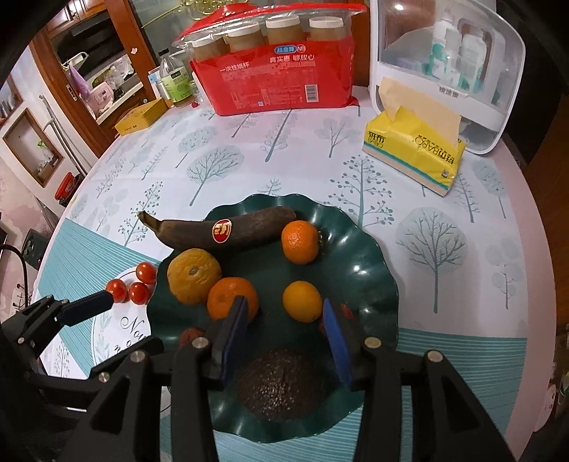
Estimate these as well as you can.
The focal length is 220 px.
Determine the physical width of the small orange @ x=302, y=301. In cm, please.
It's about 3.1 cm across.
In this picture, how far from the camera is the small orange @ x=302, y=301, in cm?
About 16.7 cm from the camera.
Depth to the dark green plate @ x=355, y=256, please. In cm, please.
About 19.4 cm from the camera.
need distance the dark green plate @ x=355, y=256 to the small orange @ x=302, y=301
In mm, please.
Best guess: 68 mm.
